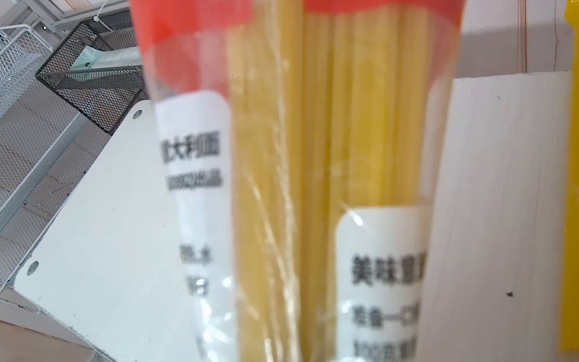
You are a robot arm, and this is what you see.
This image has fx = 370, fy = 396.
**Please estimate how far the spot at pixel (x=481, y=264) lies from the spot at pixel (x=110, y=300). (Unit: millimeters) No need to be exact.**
228 mm

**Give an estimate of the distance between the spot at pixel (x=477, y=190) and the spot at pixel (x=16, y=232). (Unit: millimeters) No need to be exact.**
747 mm

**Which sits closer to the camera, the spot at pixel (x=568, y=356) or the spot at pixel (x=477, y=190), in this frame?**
the spot at pixel (x=568, y=356)

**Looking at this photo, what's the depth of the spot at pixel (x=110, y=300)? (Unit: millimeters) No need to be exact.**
252 mm

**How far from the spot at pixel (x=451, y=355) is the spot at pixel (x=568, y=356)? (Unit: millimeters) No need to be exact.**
40 mm

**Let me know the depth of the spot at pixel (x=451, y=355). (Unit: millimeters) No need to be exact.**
137 mm

